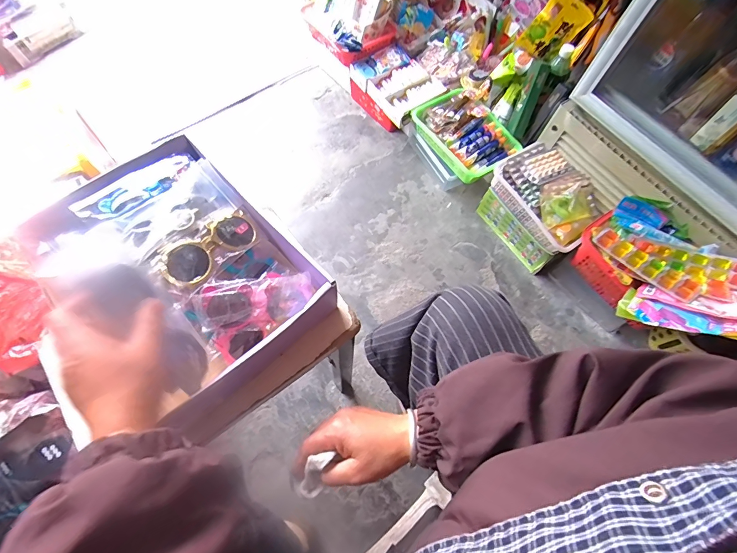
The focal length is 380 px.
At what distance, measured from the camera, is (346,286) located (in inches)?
37.64

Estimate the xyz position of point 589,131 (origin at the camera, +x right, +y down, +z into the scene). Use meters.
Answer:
(0.518, -0.341, 0.883)

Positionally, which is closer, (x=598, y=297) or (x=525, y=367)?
(x=525, y=367)

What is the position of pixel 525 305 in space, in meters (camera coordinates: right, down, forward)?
(0.406, 0.074, 0.973)

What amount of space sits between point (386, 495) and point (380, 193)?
0.76 meters

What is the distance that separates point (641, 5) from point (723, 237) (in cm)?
48.1

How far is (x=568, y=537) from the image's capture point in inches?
7.11

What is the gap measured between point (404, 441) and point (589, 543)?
0.22m

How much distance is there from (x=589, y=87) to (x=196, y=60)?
44.31 inches

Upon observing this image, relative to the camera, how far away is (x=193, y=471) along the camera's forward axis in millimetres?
268

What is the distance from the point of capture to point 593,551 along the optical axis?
0.17m

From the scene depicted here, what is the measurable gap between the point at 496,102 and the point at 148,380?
1.10 meters

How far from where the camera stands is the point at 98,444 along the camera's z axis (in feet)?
0.86

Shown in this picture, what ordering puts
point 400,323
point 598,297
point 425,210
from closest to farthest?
point 400,323, point 598,297, point 425,210

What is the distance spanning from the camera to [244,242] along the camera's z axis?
47.2 centimetres

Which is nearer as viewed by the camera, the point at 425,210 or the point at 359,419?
the point at 359,419

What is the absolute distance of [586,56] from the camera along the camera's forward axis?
2.851 ft

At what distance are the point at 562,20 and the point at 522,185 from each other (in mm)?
374

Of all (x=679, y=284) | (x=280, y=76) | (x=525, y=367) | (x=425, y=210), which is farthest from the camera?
(x=280, y=76)

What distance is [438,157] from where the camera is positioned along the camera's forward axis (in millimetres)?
1052

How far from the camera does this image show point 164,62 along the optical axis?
1147mm

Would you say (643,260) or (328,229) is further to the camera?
(328,229)

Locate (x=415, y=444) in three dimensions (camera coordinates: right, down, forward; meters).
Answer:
(0.047, 0.167, 0.374)
